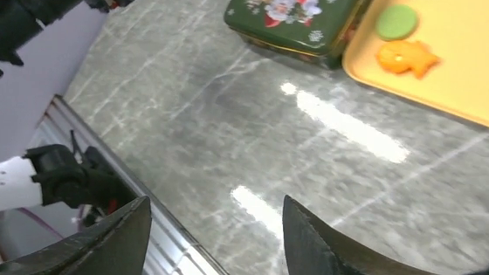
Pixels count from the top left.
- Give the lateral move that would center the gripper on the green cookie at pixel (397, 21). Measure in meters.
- Right 0.209 meters
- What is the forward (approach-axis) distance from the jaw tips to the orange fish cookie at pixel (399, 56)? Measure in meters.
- 0.270 meters
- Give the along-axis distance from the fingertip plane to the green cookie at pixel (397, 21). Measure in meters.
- 0.315 meters
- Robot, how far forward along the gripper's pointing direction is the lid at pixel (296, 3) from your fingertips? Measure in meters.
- 0.341 meters
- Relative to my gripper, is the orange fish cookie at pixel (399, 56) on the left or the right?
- Right
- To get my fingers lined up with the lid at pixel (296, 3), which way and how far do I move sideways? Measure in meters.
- Right 0.089 meters
